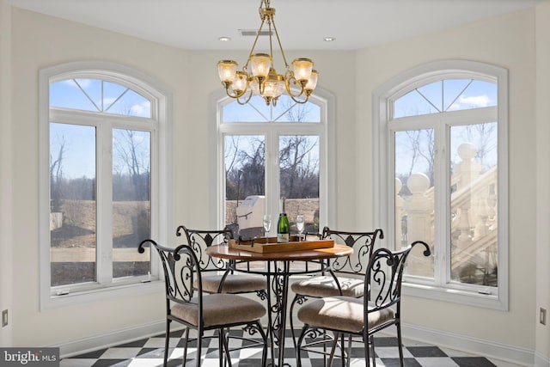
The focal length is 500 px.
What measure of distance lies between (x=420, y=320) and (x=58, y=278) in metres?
3.12

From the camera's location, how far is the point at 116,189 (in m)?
4.52

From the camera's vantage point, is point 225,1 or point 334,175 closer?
point 225,1

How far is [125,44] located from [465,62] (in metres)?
2.92

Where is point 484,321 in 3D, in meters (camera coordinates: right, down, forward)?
(1.68, 1.11, 4.04)

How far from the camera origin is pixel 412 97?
471cm

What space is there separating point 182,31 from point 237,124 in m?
1.08

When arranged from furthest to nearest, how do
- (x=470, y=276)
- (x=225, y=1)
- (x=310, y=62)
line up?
(x=470, y=276) > (x=225, y=1) > (x=310, y=62)

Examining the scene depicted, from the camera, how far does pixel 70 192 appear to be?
4.21m

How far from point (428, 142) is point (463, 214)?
0.72m

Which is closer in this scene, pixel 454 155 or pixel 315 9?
pixel 315 9

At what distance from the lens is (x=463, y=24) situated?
4.16 meters

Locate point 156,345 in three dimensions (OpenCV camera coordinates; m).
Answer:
(-0.99, 1.37, 4.22)

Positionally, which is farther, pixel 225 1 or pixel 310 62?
pixel 225 1

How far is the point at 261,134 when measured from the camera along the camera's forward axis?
16.4ft

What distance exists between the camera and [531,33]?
12.4ft

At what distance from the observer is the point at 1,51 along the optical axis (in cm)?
350

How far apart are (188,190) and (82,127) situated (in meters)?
1.14

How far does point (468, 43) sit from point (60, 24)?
3317mm

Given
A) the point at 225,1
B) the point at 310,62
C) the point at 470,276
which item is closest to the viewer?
the point at 310,62

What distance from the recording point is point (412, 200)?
4.68 meters

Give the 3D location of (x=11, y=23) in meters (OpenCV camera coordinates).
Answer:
(-1.92, -1.16, 3.65)

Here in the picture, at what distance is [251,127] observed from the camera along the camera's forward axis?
4.99 metres
